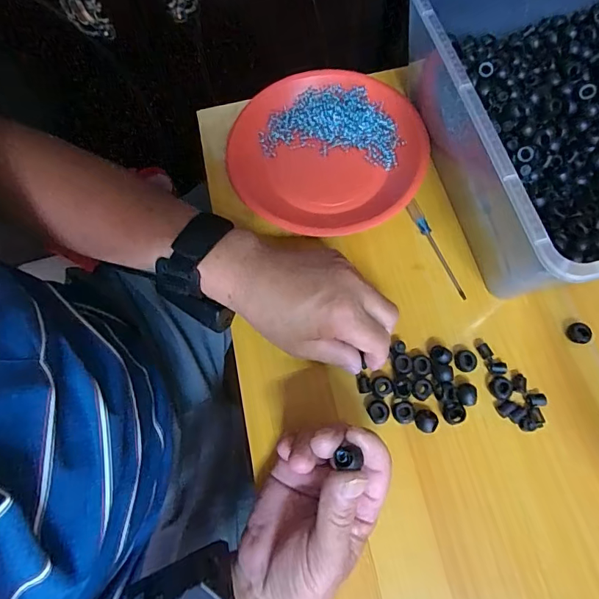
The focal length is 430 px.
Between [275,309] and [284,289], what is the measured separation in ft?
0.052

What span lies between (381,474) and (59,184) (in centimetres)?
30.6

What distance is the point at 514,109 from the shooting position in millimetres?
357

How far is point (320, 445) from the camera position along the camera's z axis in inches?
10.70

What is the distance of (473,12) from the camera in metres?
0.377

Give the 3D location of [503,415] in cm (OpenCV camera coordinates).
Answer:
(16.5, 9.1, 35.0)

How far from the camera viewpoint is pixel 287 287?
0.315 meters

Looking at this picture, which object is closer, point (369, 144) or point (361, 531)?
point (361, 531)

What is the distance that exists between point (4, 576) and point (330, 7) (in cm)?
65.5

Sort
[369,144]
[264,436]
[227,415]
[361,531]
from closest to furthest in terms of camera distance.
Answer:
[361,531] < [264,436] < [369,144] < [227,415]

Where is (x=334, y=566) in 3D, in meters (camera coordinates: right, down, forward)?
(0.021, 0.154, 0.271)

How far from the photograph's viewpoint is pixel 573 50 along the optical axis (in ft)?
1.268

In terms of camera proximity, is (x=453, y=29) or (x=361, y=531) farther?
(x=453, y=29)

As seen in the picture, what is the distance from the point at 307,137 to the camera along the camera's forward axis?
43.6 cm

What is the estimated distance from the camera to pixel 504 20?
1.271ft

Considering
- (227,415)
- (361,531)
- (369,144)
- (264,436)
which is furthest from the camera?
(227,415)

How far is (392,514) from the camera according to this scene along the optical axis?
35.9 cm

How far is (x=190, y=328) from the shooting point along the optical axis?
0.486 metres

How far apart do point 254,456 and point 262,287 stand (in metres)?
0.142

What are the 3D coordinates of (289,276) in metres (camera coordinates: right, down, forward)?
(-0.006, -0.019, 0.318)

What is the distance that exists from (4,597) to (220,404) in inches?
10.10

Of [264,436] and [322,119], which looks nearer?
[264,436]

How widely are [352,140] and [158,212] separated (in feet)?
0.721
